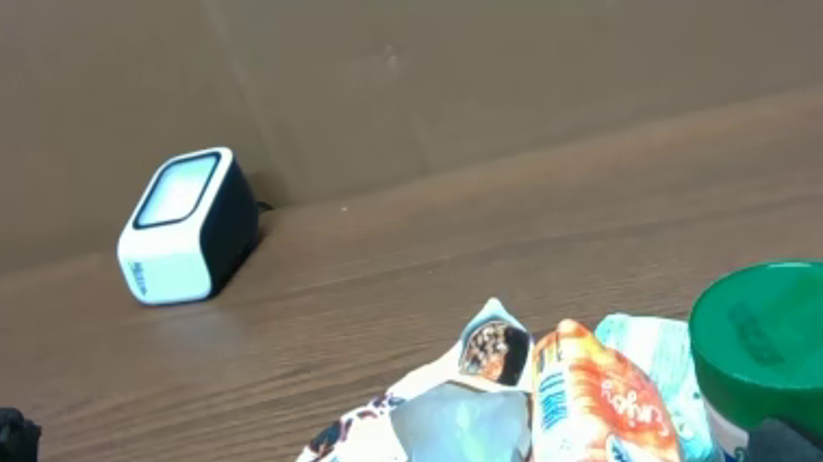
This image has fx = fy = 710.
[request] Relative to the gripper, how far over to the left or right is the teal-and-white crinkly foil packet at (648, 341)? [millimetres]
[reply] Looks like 106 mm right.
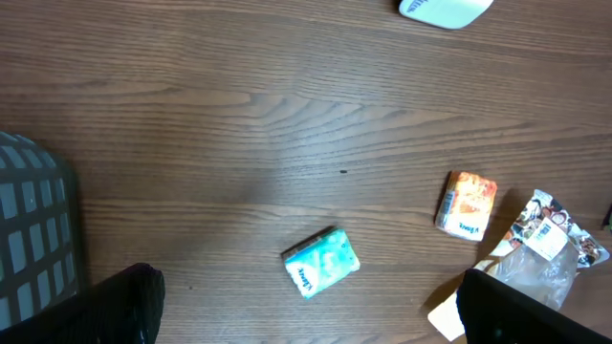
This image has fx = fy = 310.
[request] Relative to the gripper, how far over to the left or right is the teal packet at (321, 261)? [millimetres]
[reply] Looks like 15 mm right.
